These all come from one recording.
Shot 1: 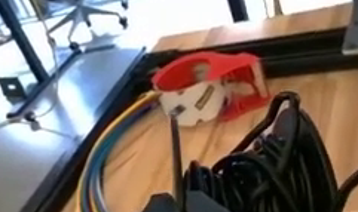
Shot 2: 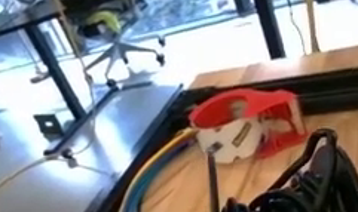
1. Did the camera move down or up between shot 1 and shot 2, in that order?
up
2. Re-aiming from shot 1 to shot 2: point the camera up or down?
up
